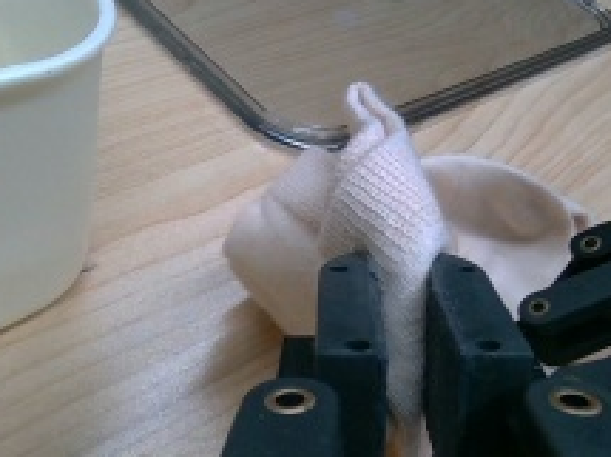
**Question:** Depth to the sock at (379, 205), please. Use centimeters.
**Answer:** 9.8 centimeters

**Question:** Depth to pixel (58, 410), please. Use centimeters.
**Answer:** 14.7 centimeters

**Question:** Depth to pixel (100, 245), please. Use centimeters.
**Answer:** 18.4 centimeters

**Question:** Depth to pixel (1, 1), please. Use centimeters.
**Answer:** 15.9 centimeters

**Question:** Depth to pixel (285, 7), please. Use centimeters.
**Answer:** 30.7 centimeters

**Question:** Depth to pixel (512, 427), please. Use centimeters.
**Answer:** 7.1 centimeters

